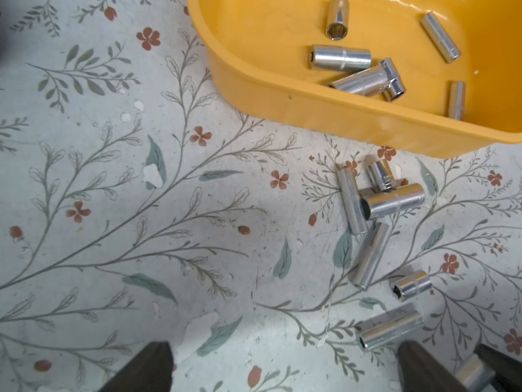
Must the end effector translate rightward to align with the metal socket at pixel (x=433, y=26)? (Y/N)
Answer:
Y.
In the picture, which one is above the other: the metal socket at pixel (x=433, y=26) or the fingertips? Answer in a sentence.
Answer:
The metal socket at pixel (x=433, y=26) appears above the fingertips in the picture.
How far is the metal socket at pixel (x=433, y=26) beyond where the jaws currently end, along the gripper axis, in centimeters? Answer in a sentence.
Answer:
The gripper's remaining advance to be level with the metal socket at pixel (x=433, y=26) is 22.6 centimeters.
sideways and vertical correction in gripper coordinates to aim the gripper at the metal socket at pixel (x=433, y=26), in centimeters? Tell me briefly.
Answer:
Move 12.5 centimeters right and 9.9 centimeters up.
